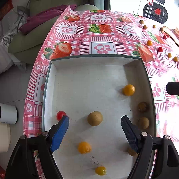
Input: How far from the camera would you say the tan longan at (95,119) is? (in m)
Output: 0.135
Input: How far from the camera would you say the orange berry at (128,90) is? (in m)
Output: 0.152
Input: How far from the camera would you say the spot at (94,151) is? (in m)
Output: 0.134
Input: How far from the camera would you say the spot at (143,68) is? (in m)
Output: 0.156
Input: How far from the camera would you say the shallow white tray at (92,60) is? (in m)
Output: 0.182
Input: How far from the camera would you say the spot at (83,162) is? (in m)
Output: 0.126
